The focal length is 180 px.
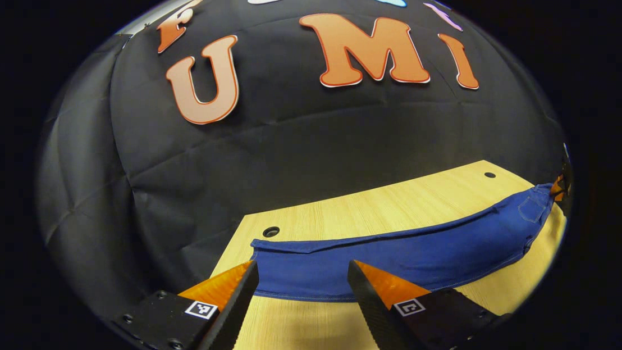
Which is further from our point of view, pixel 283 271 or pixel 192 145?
pixel 192 145

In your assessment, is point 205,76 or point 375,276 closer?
point 375,276

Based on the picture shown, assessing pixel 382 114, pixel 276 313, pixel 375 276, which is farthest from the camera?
pixel 382 114

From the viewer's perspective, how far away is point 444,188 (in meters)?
0.511

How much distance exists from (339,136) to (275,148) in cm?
20.9

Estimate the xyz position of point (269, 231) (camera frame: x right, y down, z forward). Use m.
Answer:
(-0.139, 0.214, 0.559)

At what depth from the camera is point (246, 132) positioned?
1.746 ft

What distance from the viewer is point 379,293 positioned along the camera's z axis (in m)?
0.081

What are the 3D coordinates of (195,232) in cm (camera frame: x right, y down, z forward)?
(-49.8, 27.5, 61.7)

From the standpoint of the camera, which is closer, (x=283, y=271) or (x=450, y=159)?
(x=283, y=271)

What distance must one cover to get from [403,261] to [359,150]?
15.82 inches

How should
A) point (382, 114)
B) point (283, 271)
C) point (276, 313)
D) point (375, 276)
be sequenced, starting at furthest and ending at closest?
point (382, 114), point (283, 271), point (276, 313), point (375, 276)

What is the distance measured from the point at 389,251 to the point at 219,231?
2.210ft

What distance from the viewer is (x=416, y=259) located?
0.955 feet

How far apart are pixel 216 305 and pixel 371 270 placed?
11.2 cm

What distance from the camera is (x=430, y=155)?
578 mm

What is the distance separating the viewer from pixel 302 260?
386 mm

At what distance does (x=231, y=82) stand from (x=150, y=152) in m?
0.438

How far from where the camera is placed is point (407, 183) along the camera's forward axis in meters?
0.624

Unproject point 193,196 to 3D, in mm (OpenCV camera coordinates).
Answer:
(-470, 92, 604)

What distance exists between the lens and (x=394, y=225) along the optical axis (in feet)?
1.445

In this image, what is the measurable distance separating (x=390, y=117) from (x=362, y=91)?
128mm

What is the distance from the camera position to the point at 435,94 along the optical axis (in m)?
0.446
